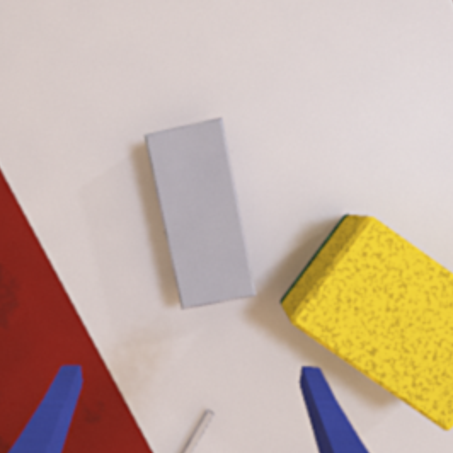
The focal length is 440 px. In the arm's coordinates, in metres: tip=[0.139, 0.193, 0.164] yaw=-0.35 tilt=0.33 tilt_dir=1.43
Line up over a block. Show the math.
Block: pixel (201, 213)
Where the gripper would land: (205, 297)
Offset right in the picture ≈ -0.001 m
Offset up in the picture ≈ 0.044 m
Picture right, in the arm's axes = (cos(yaw), sin(yaw)) = (cos(-0.35), sin(-0.35)) = (0.939, -0.343)
Picture up, in the arm's axes = (-sin(yaw), cos(yaw)) = (0.343, 0.939)
Move = offset right * picture right + offset up * picture up = -0.001 * (0.939, -0.343) + 0.044 * (0.343, 0.939) = (0.014, 0.042) m
Goal = tip + move = (0.139, 0.193) + (0.014, 0.042) = (0.153, 0.235) m
Distance to move = sqrt(0.014^2 + 0.042^2) = 0.044 m
Lined up before moving (within 0.02 m)? 0.044 >= 0.02, so no
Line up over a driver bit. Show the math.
Driver bit: pixel (188, 448)
Where the gripper would land: (205, 297)
Offset right in the picture ≈ -0.008 m
Offset up in the picture ≈ -0.083 m
Picture right, in the arm's axes = (cos(yaw), sin(yaw)) = (cos(-0.35), sin(-0.35)) = (0.939, -0.343)
Picture up, in the arm's axes = (-sin(yaw), cos(yaw)) = (0.343, 0.939)
Move = offset right * picture right + offset up * picture up = -0.008 * (0.939, -0.343) + (-0.083) * (0.343, 0.939) = (-0.036, -0.075) m
Goal = tip + move = (0.139, 0.193) + (-0.036, -0.075) = (0.103, 0.118) m
Distance to move = sqrt((-0.036)^2 + (-0.075)^2) = 0.083 m
Lined up before moving (within 0.02 m)? 0.083 >= 0.02, so no
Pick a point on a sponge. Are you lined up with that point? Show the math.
Sponge: pixel (402, 319)
Where the gripper would land: (205, 297)
Offset right in the picture ≈ 0.086 m
Offset up in the picture ≈ 0.001 m
Picture right, in the arm's axes = (cos(yaw), sin(yaw)) = (cos(-0.35), sin(-0.35)) = (0.939, -0.343)
Picture up, in the arm's axes = (-sin(yaw), cos(yaw)) = (0.343, 0.939)
Move = offset right * picture right + offset up * picture up = 0.086 * (0.939, -0.343) + 0.001 * (0.343, 0.939) = (0.081, -0.029) m
Goal = tip + move = (0.139, 0.193) + (0.081, -0.029) = (0.220, 0.164) m
Distance to move = sqrt(0.081^2 + (-0.029)^2) = 0.086 m
Lined up (within 0.02 m)? 0.086 >= 0.02, so no
